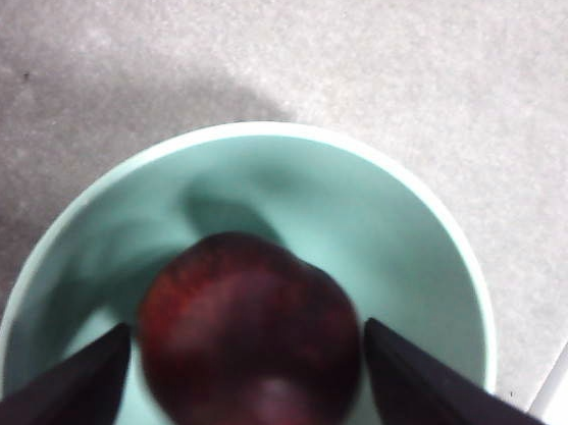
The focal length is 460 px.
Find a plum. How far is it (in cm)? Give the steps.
Position in the image: (251, 361)
Opposite edges: (148, 289), (348, 410)
Apparent span = √((348 - 148)² + (410 - 289)²) = 234 px
True span ≈ 5.3 cm
Distance = focal length · true span / apparent span = 460 · 5.3 / 234 = 10.4 cm
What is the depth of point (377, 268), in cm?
14.5
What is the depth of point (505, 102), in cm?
18.1
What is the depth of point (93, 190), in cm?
10.2
